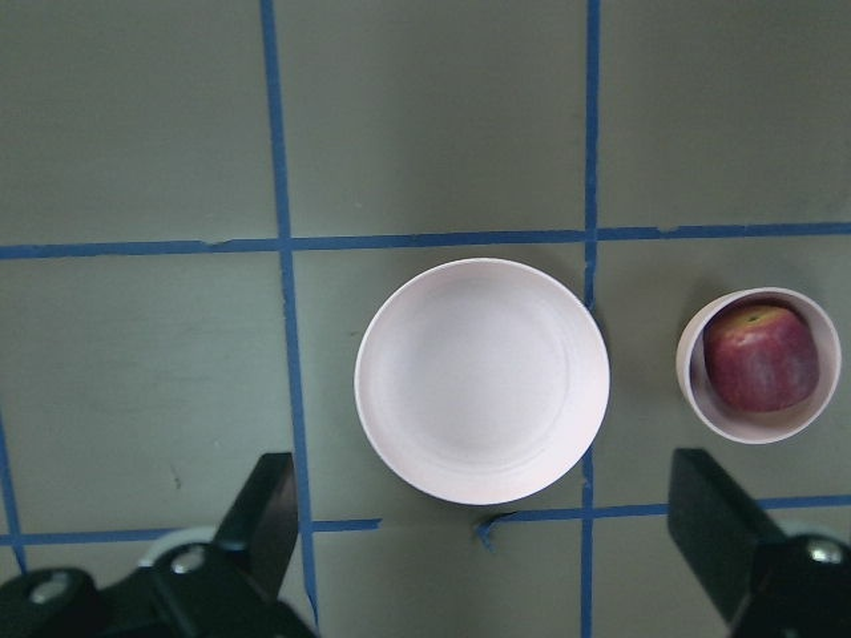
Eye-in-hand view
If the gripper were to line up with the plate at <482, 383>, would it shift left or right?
Right
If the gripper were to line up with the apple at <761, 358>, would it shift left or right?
Right
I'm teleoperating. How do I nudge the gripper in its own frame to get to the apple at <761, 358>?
Right: 21.7 cm, then down: 5.1 cm, then forward: 29.1 cm
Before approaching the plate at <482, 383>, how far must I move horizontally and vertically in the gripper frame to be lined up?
Right: 1.8 cm, then down: 8.6 cm
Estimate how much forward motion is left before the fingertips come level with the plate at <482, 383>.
33.6 cm
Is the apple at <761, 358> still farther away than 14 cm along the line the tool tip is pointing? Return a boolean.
True
